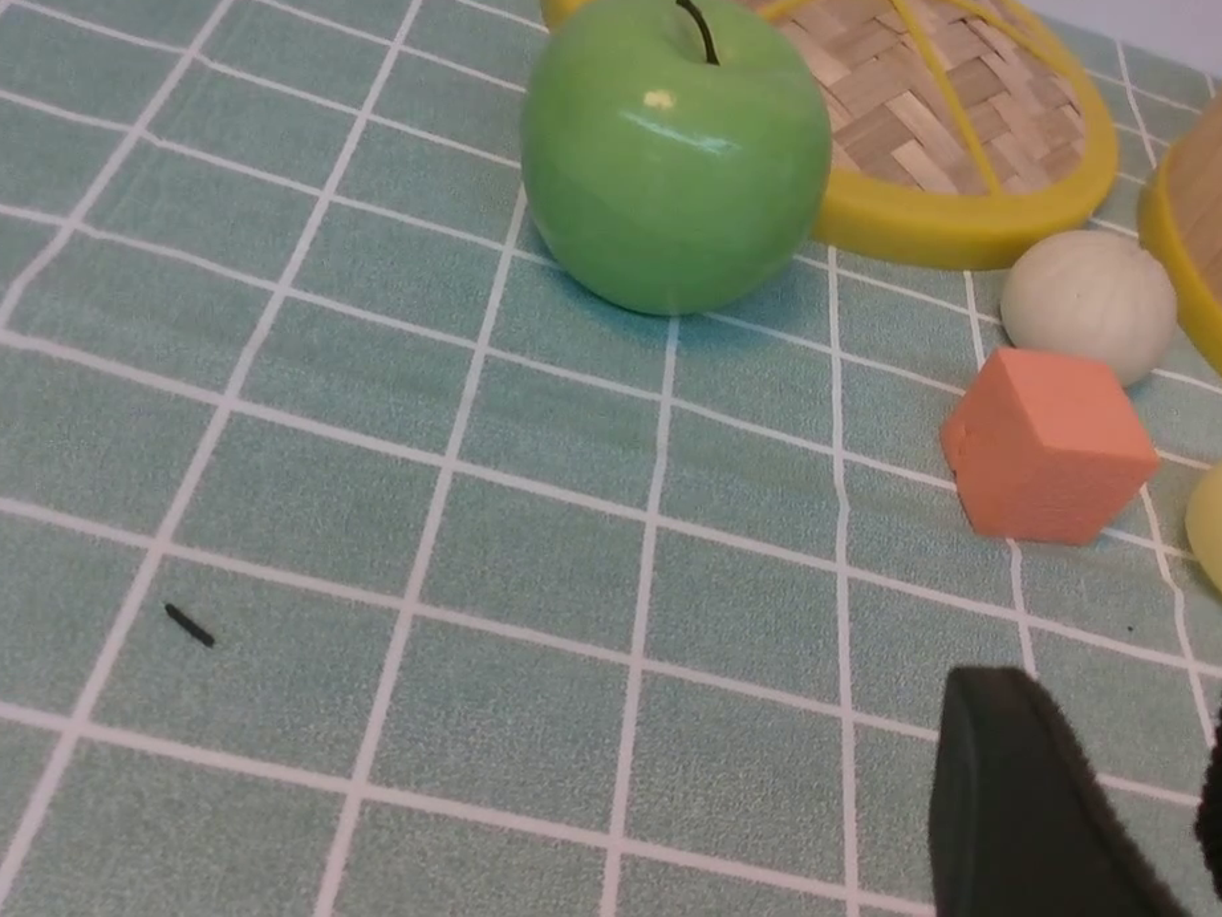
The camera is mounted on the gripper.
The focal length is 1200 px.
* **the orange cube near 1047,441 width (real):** 5.6 centimeters
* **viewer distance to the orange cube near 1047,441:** 29.5 centimeters
